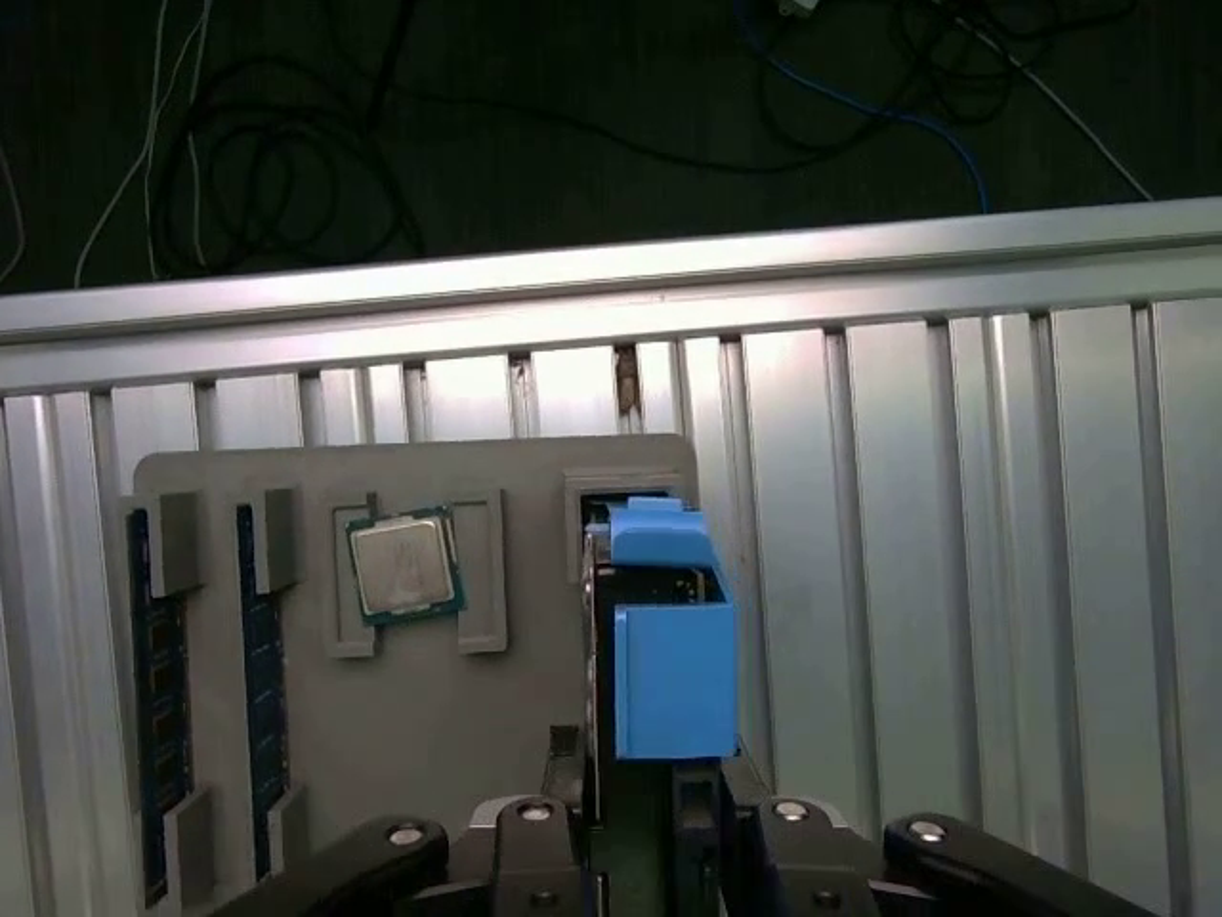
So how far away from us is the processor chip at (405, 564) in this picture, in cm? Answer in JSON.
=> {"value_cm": 26.5}
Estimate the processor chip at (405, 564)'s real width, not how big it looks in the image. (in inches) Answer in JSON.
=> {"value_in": 1.4}
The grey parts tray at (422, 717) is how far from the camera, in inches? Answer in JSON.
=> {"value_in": 11.0}
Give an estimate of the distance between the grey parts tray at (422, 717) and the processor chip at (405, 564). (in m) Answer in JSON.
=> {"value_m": 0.060}
